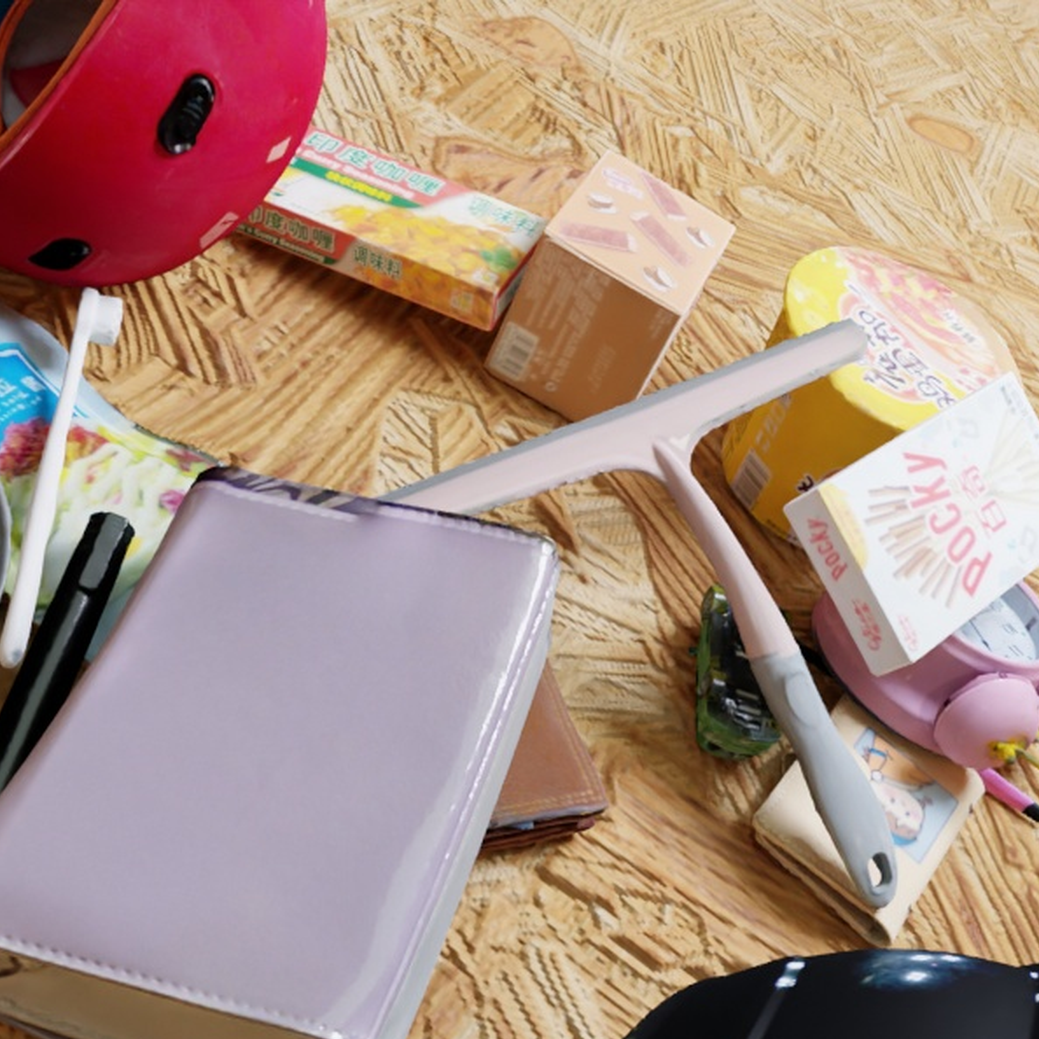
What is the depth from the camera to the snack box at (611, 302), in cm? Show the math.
Edge pixels: (667, 184), (539, 402)
Real size across the line of sight: about 12.8 cm
Size in the image = sqrt((667 - 539)^2 + (402 - 184)^2) = 253 px
Focal length: about 1610 px
Depth = focal length * real size / size in the image = 1610 * 12.8 / 253 = 81.5 cm
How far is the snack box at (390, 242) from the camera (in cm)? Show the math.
Edge pixels: (279, 179), (517, 276)
Real size across the line of sight: about 12.8 cm
Size in the image = sqrt((517 - 279)^2 + (276 - 179)^2) = 257 px
Depth = focal length * real size / size in the image = 1610 * 12.8 / 257 = 80.2 cm
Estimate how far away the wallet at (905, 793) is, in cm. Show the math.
Edge pixels: (966, 768), (865, 939)
Real size across the line of sight: about 9.0 cm
Size in the image = sqrt((966 - 865)^2 + (939 - 768)^2) = 199 px
Depth = focal length * real size / size in the image = 1610 * 9.0 / 199 = 72.8 cm
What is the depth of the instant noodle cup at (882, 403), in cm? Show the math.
Edge pixels: (731, 491), (976, 305)
Real size across the line of sight: about 15.9 cm
Size in the image = sqrt((976 - 731)^2 + (491 - 305)^2) = 308 px
Depth = focal length * real size / size in the image = 1610 * 15.9 / 308 = 83.1 cm
